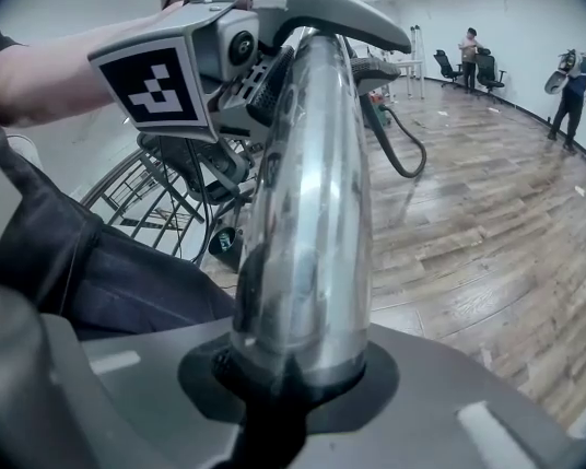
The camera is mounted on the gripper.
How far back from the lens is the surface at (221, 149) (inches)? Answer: It's 37.9 inches away.
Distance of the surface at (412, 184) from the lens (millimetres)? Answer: Maybe 1050 millimetres.
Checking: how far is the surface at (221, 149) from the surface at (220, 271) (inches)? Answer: Straight line: 35.2 inches.
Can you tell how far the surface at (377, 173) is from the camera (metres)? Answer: Roughly 1.250 metres.
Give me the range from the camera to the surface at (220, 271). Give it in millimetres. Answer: 1235 millimetres from the camera.
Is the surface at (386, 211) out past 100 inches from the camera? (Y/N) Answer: N
